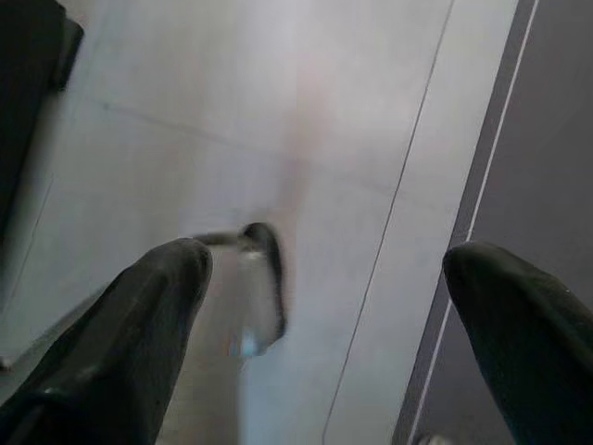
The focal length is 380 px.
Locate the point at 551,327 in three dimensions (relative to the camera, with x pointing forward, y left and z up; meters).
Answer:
(0.064, -0.043, -0.019)

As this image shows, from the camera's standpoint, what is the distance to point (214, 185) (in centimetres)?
59.7

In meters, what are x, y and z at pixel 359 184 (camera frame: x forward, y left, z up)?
(0.609, -0.101, 0.055)

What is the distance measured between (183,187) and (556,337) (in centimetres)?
58.0

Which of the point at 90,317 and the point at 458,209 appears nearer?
the point at 90,317

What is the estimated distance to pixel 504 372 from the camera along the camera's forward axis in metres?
0.076

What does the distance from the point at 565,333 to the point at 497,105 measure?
25.53 inches

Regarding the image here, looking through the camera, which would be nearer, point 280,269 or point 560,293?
point 560,293

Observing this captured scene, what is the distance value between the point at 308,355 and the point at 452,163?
15.39 inches

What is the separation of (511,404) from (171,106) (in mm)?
620

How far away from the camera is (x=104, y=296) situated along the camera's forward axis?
70 mm

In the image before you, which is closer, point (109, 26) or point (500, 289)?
point (500, 289)

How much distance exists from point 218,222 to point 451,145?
400 millimetres

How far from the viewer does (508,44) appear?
2.001 feet

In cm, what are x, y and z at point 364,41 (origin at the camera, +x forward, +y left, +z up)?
(60.6, -11.0, 28.6)

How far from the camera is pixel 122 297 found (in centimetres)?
6.8

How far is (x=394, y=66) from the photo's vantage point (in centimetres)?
61.0

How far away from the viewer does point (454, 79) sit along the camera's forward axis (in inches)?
24.13

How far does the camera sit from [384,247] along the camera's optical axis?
1.996ft

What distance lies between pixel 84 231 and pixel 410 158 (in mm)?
537

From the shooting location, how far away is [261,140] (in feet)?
1.980
